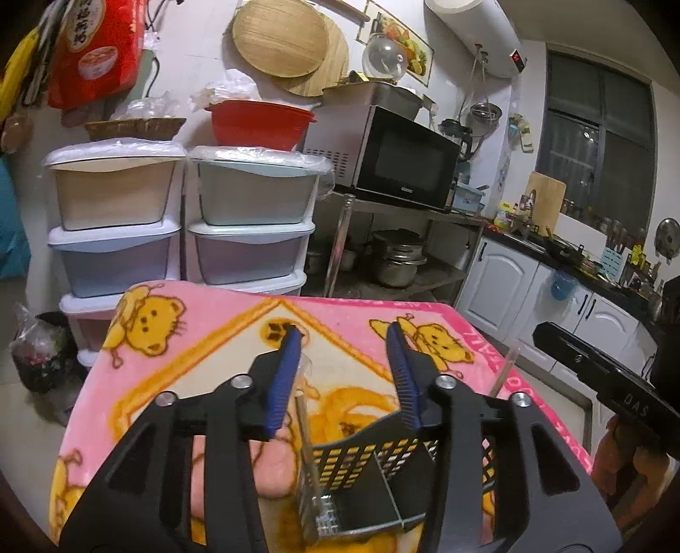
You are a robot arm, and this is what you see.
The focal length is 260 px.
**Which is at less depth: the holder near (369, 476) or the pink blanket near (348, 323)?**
the holder

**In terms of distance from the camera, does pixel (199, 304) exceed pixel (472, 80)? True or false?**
false

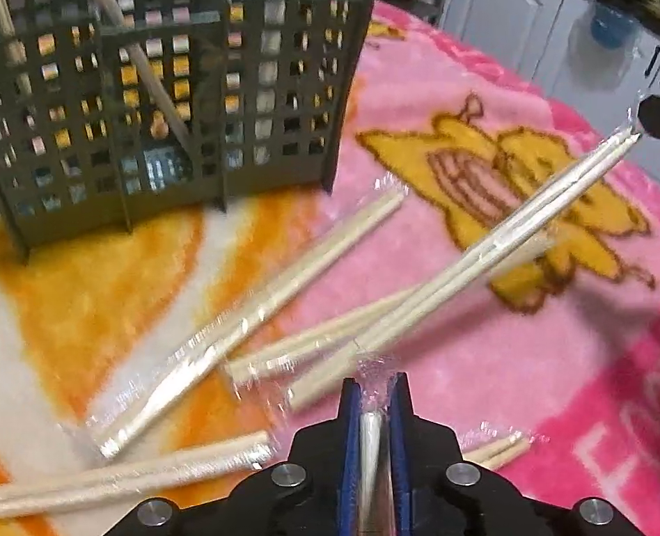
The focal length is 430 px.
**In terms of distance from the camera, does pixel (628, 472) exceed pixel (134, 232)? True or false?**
false

